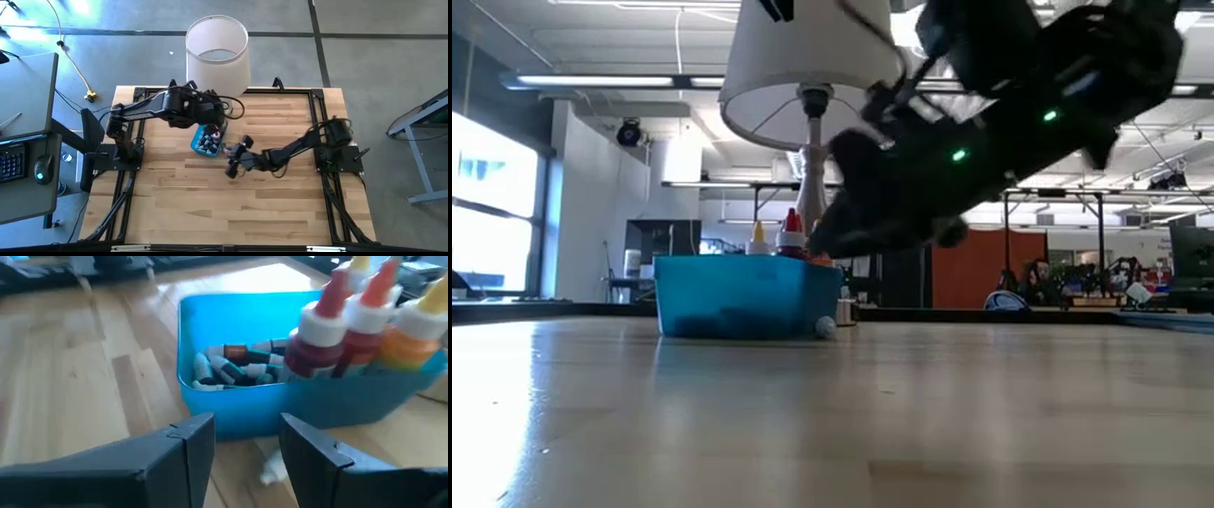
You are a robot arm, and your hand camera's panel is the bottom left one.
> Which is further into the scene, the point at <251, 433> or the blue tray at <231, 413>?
the point at <251, 433>
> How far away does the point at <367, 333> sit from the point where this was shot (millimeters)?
140 millimeters
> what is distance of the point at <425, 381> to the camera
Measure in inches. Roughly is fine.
6 inches
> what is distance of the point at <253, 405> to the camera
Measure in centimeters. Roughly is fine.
15 centimeters
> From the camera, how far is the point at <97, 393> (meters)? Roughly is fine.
0.22 meters
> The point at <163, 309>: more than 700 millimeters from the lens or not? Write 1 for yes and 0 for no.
0
